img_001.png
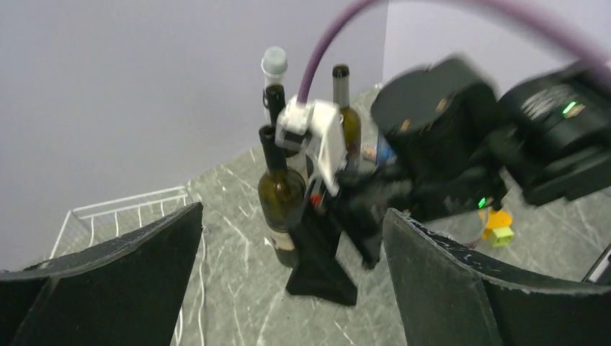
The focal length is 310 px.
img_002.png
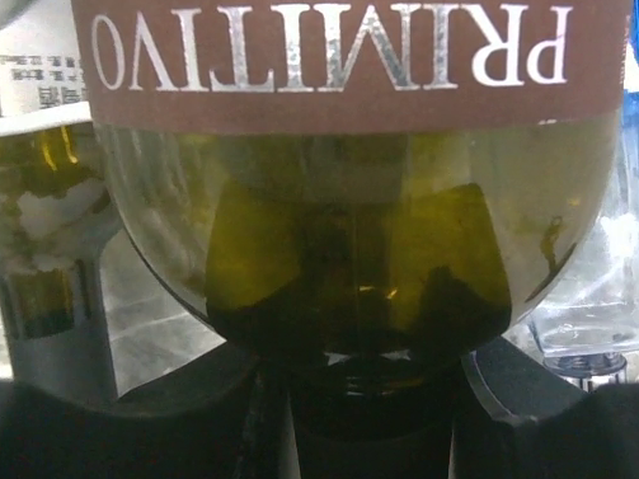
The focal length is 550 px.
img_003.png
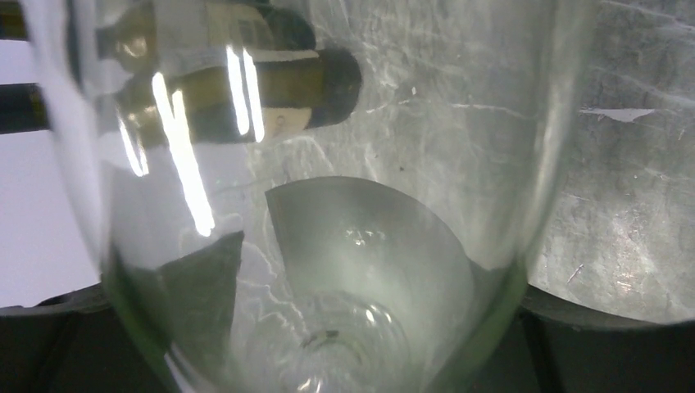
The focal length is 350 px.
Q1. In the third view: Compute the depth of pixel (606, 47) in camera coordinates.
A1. 0.185 metres

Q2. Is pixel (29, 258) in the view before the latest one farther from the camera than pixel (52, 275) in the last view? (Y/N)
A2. N

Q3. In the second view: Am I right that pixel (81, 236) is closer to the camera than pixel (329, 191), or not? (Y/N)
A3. N

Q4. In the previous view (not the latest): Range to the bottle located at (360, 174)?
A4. 0.062 metres

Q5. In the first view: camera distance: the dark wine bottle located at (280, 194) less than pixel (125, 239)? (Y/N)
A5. N

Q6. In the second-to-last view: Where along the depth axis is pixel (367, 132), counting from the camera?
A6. 0.060 metres

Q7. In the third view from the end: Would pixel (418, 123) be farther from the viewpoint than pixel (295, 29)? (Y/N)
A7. N

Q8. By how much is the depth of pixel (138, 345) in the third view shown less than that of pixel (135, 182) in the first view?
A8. 0.636 metres

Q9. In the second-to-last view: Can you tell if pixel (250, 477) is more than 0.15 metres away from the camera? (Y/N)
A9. N

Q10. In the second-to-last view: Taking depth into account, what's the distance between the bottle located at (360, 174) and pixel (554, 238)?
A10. 0.030 metres

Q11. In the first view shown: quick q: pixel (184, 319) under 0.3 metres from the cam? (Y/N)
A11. N

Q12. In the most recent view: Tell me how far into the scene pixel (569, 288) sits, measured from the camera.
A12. 0.232 metres

